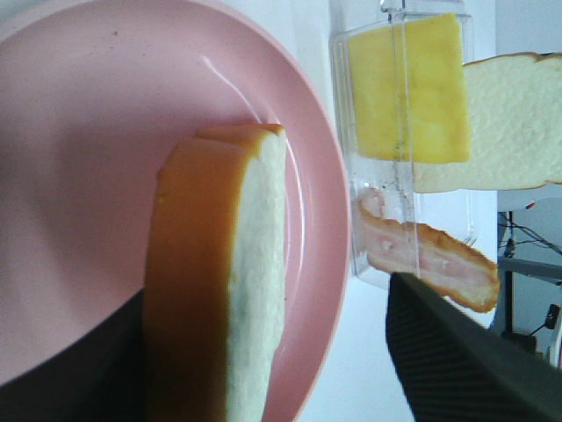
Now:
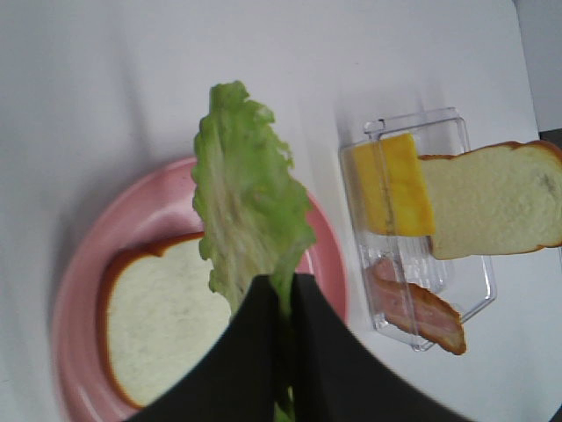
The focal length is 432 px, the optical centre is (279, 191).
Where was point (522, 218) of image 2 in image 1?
[533, 147]
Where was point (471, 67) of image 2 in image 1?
out of view
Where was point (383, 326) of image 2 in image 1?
[366, 272]
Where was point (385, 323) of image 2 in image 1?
[370, 269]
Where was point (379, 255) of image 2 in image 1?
[374, 187]
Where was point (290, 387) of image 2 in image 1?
on the gripper
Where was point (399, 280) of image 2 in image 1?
[401, 220]
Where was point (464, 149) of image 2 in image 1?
[467, 60]
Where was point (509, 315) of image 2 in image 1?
hidden
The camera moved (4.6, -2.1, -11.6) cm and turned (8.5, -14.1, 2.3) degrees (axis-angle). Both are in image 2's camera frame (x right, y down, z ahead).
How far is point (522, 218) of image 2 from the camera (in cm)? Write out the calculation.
In image 1: (533, 147)
Lens distortion: small
Corrected for the turn = (533, 147) rotated by (-8.5, 14.1, -2.3) degrees = (701, 195)
Parallax in x = 701 - 522 = 179 px
Pixels from centre = 701 - 279 = 422 px
Depth = (focal length * move right - pixels from centre * move ahead) / parallax = (432 * 4.6 - 422 * (-11.6)) / 179 = (1987.2 - (-4895.2)) / 179 = 6882.4 / 179 = 38.4 cm
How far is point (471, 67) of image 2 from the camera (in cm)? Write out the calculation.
In image 1: out of view, so can't triangulate
Estimated depth ~ 54.1 cm
